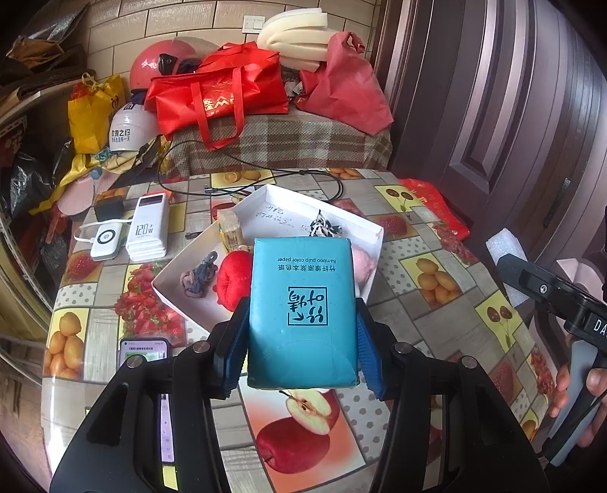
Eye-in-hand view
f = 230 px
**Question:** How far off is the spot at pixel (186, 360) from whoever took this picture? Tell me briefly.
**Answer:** About 69 mm.

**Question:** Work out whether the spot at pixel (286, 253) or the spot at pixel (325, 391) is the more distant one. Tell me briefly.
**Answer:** That's the spot at pixel (325, 391).

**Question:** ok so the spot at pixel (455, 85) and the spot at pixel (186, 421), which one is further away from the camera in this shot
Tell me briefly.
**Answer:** Probably the spot at pixel (455, 85).

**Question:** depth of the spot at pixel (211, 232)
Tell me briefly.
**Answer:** 352 mm from the camera.

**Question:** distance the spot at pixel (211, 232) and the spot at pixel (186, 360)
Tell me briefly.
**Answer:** Close to 308 mm.

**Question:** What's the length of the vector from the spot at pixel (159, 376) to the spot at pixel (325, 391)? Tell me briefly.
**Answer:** Somewhere around 225 mm.

